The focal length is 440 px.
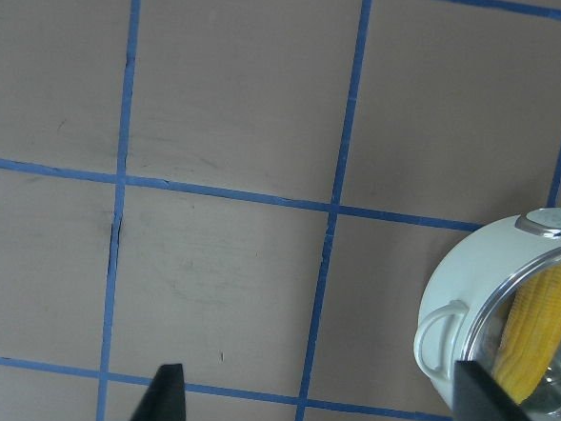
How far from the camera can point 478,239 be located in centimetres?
44.4

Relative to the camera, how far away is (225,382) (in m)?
0.528

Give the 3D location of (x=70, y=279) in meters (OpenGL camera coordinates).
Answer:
(-0.244, -0.080, -0.510)

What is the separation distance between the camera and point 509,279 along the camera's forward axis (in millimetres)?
368

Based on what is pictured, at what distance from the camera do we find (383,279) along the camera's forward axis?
50.8cm

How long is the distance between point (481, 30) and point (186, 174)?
1.159 feet

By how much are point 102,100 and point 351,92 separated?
0.889 ft

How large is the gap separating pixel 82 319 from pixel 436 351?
39.3 cm

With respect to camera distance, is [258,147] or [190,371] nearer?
[258,147]

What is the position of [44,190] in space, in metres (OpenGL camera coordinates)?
(-0.265, 0.022, -0.495)

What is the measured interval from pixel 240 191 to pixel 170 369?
14.19 inches

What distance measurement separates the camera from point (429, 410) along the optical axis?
1.744ft

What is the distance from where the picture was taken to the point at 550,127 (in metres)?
0.480

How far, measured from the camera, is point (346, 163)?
0.488 m

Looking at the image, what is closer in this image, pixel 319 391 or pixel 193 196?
pixel 193 196

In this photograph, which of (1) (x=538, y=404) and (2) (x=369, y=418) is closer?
(1) (x=538, y=404)

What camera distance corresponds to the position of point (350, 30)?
46.7 centimetres

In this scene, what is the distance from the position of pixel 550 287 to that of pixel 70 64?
535 mm

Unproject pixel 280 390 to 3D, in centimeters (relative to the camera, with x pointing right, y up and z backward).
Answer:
(0.0, -21.7, -52.9)

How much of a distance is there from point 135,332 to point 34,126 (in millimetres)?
259

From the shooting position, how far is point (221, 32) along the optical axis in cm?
46.8
